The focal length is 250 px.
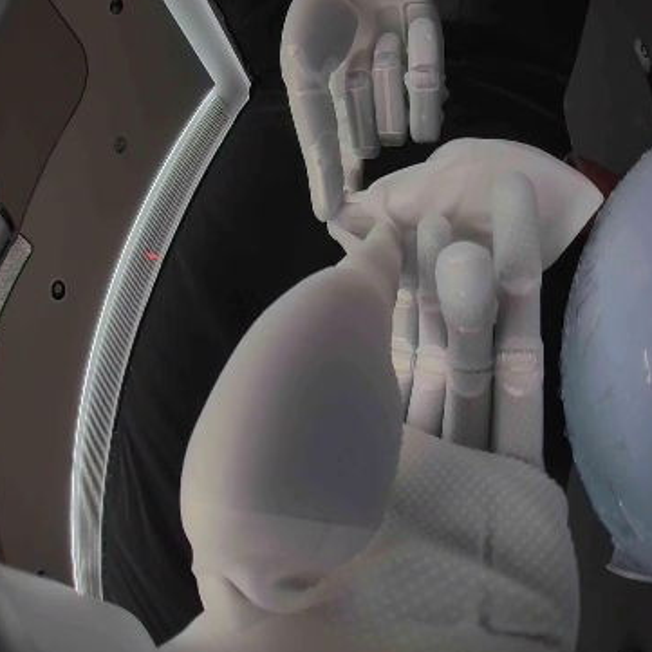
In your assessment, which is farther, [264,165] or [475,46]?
[264,165]

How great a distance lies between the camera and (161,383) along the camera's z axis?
3.159 ft

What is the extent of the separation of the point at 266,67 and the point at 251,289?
108.4 cm

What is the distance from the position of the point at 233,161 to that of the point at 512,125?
119.3cm

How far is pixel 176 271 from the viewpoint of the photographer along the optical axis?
3.530 ft

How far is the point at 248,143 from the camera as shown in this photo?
1064 mm

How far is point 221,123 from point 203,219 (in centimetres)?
48.8

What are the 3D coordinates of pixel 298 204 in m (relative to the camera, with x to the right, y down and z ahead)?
(-0.102, -0.344, 0.834)

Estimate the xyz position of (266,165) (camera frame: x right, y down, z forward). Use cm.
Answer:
(-27.2, -55.3, 96.4)

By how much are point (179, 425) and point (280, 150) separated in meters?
0.996

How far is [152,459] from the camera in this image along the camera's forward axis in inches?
35.23

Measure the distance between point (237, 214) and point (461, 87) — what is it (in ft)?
3.131

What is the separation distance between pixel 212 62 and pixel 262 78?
12.54 inches

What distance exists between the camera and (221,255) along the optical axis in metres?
0.953

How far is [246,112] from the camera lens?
115.3cm

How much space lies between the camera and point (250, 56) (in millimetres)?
1031

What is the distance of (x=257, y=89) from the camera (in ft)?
3.871

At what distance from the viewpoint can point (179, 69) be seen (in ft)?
2.751

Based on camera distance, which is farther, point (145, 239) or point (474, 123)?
point (145, 239)

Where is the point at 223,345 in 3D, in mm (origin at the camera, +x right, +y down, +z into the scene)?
(-370, 60, 847)
